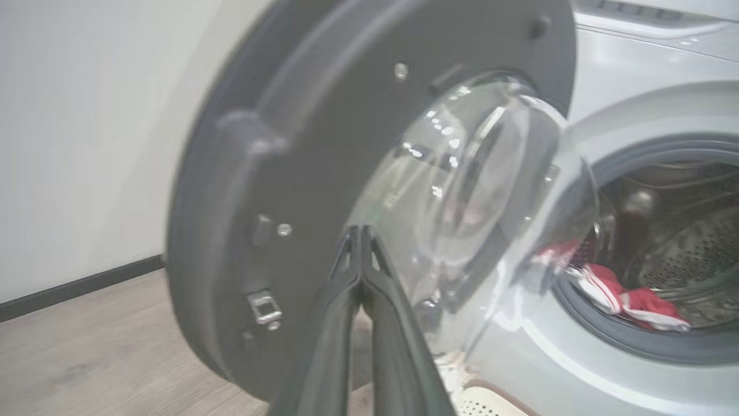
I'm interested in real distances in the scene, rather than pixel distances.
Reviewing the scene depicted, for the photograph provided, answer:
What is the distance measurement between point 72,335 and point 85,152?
1.332 ft

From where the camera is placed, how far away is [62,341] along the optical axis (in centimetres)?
57.3

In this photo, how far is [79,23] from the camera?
472 millimetres

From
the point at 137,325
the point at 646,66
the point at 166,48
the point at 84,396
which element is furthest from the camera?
the point at 137,325

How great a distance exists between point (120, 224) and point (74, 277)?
176 mm

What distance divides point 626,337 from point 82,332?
1.091 metres

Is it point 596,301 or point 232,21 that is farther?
point 232,21

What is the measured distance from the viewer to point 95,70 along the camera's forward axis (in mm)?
518

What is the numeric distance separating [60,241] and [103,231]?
3.21 inches

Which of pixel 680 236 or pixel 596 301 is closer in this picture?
pixel 596 301

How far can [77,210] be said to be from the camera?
60.4 centimetres

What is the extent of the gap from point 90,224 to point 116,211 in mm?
60

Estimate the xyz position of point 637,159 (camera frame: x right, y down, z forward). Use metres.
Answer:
(0.376, -0.085, 0.382)

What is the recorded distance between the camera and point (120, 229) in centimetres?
68.8

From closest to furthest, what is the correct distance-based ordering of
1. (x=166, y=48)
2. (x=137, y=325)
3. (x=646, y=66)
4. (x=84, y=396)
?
(x=646, y=66) < (x=84, y=396) < (x=166, y=48) < (x=137, y=325)

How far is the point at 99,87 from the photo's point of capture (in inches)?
21.05

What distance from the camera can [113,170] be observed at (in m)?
0.618

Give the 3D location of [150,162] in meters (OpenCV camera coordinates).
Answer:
(-0.526, -0.137, 0.666)

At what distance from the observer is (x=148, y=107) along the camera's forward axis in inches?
23.96

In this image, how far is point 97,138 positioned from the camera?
57.2cm

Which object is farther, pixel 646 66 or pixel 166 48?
pixel 166 48

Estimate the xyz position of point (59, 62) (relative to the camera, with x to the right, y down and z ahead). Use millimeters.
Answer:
(-568, -289, 478)

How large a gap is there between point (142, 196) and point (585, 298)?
1.006m
